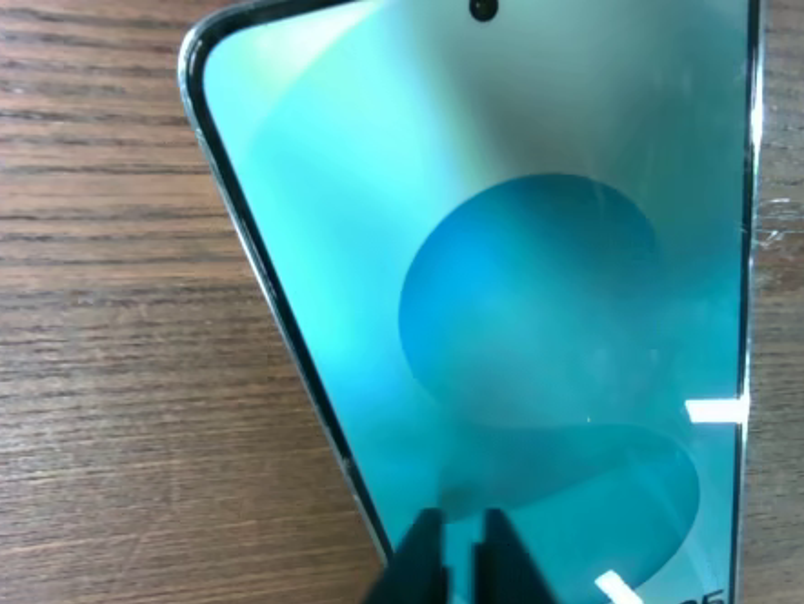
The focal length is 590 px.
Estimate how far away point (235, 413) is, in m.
0.092
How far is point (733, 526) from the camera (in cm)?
12.1
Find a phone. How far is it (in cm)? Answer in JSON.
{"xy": [481, 153], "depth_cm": 7.3}
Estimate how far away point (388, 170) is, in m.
0.072
